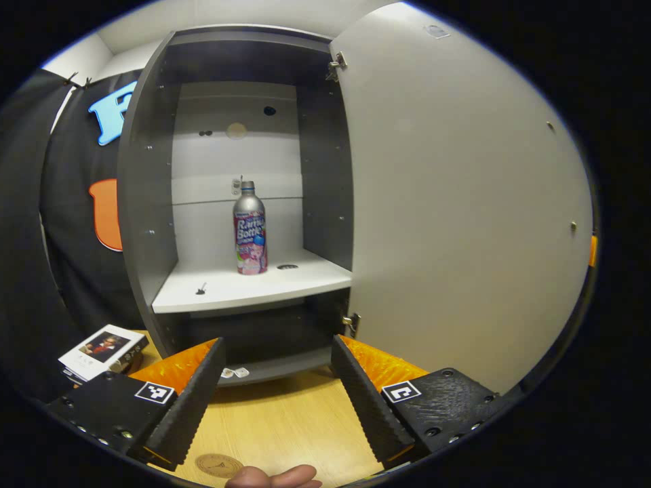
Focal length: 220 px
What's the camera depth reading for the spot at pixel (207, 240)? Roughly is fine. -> That's 48 centimeters.
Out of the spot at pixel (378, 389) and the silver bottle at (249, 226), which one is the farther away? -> The silver bottle at (249, 226) is more distant.
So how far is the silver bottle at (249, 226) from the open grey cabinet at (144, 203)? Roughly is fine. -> My estimate is 19 centimeters.
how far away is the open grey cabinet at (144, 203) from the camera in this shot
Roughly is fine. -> Approximately 23 centimeters.
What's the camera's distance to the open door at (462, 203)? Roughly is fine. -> The camera is 20 centimeters from the open door at (462, 203).
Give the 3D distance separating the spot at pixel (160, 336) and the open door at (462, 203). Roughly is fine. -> Best guess: 44 centimeters.
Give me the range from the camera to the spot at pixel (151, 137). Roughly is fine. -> About 23 centimeters.
